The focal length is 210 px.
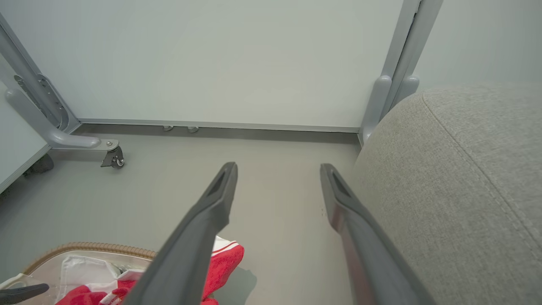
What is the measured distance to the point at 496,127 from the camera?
18.0cm

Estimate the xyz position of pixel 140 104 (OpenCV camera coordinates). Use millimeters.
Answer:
(-392, -140, 620)

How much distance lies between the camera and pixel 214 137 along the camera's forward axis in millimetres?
717

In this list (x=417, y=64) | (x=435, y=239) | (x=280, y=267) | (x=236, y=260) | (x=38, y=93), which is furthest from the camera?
(x=38, y=93)

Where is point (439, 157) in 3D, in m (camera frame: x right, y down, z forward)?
(0.163, 0.006, 0.196)

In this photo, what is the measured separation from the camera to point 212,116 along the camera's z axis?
0.63 m

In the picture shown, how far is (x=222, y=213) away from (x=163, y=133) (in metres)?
0.75

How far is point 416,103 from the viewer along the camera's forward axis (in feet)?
0.85

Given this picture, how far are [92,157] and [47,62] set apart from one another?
296 millimetres

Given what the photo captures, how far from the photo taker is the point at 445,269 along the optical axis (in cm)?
15.6

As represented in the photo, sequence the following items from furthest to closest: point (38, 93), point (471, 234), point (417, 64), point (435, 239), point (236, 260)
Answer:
1. point (38, 93)
2. point (417, 64)
3. point (236, 260)
4. point (435, 239)
5. point (471, 234)

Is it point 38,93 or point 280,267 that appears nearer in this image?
point 280,267

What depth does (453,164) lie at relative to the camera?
0.18 meters

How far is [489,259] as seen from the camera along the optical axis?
134mm

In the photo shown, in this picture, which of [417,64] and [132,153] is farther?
[132,153]

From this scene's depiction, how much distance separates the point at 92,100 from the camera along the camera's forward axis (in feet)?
2.05

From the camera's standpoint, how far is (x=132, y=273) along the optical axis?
31.6 centimetres

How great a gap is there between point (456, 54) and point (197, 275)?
0.65 metres

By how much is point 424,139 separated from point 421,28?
1.189ft

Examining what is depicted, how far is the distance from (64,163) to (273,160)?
0.67 meters

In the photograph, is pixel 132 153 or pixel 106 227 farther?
pixel 132 153

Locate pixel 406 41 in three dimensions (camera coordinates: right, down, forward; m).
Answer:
(0.304, -0.246, 0.455)

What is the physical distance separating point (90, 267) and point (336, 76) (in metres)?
0.61
